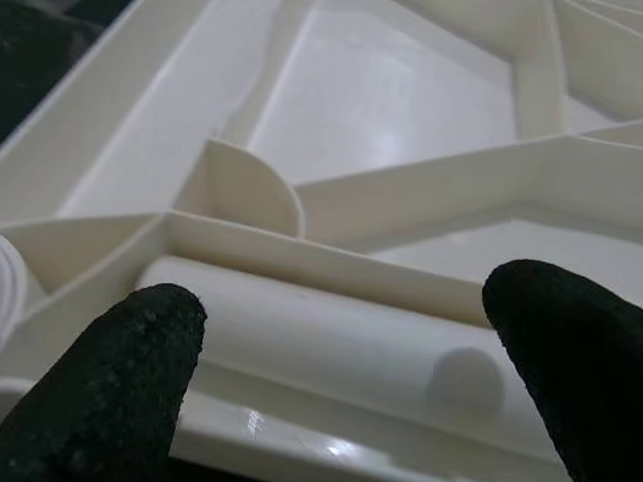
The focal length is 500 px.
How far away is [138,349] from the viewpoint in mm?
74

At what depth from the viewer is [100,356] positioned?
0.069m

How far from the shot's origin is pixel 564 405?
0.077 m

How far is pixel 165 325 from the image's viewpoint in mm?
85

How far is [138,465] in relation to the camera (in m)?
0.068

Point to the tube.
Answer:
[341, 341]

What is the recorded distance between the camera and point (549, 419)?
0.081 m

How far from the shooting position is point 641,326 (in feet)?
0.229

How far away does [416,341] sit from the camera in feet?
0.393

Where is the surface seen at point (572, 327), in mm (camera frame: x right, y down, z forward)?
(39, 14, 77)

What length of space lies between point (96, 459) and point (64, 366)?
17 mm

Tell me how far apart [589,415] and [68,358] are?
0.077 meters

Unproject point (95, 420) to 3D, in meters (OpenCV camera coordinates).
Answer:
(-0.028, 0.022, 0.061)

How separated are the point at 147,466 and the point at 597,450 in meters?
0.065
